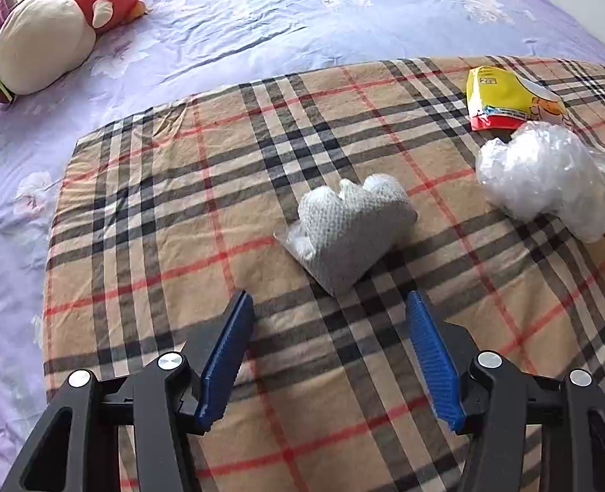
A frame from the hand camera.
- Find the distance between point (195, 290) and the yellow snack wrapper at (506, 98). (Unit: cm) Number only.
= 20.7
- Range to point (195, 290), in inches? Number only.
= 5.2
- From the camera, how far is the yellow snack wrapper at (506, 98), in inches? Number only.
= 6.4
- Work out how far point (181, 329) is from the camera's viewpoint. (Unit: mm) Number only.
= 125
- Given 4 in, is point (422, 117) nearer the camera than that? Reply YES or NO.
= NO
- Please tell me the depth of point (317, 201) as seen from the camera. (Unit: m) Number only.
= 0.123
